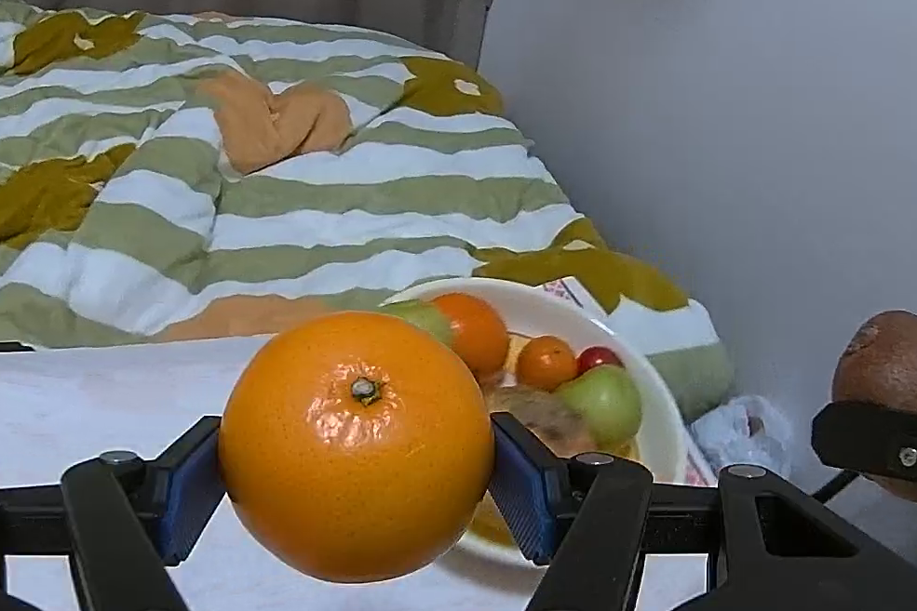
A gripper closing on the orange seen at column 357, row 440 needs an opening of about 5.2 cm.
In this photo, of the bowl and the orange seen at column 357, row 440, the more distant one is the bowl.
